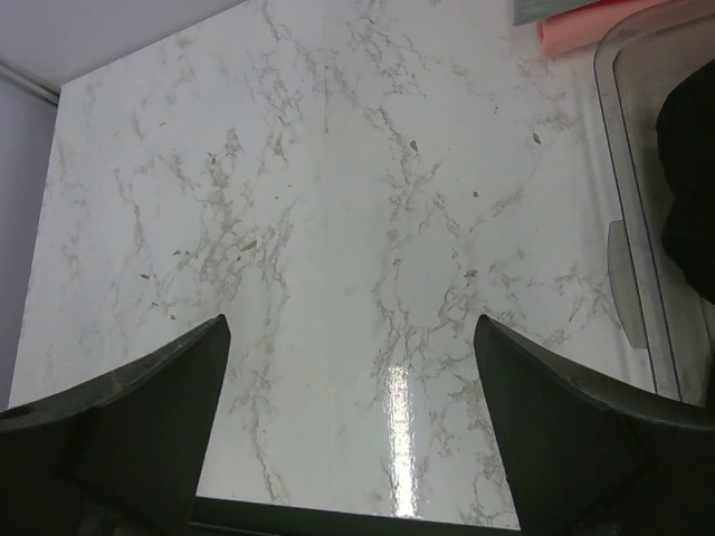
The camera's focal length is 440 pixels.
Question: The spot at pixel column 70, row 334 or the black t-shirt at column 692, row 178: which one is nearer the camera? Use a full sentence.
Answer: Of the spot at pixel column 70, row 334 and the black t-shirt at column 692, row 178, the shallower in depth is the black t-shirt at column 692, row 178.

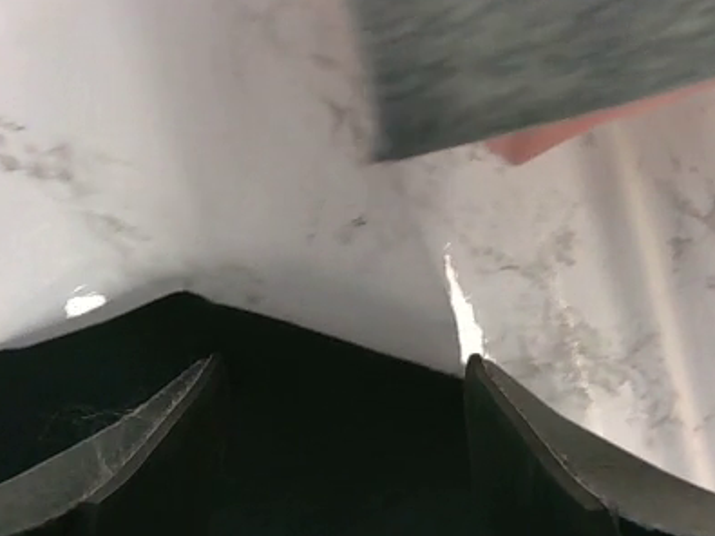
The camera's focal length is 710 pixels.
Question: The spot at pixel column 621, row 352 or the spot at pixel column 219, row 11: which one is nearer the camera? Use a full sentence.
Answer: Of the spot at pixel column 621, row 352 and the spot at pixel column 219, row 11, the shallower in depth is the spot at pixel column 219, row 11.

